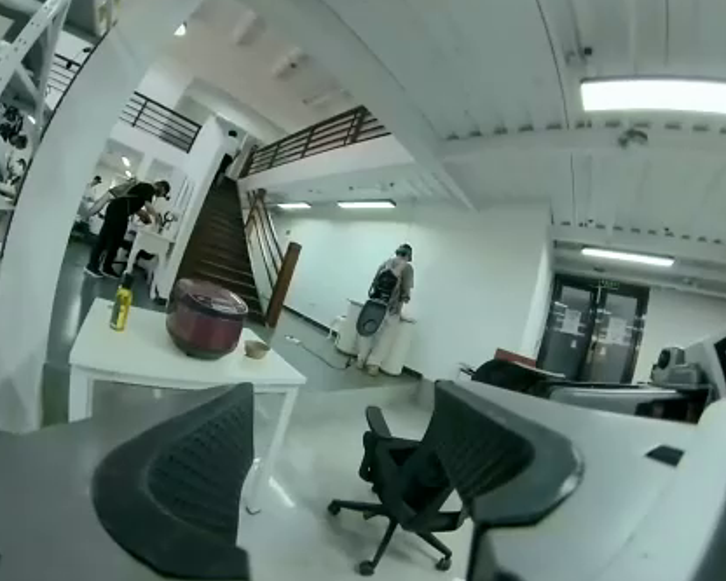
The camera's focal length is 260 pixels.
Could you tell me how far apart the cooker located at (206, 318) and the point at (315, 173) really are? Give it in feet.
11.9

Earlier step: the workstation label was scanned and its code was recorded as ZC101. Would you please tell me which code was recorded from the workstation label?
The recorded workstation code was ZC101.

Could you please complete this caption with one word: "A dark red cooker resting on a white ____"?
Table

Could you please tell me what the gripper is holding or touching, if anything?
The gripper isn't holding or touching anything.

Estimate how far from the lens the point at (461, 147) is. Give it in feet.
7.4

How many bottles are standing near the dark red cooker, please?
One bottle

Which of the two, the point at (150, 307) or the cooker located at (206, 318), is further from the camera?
point at (150, 307)

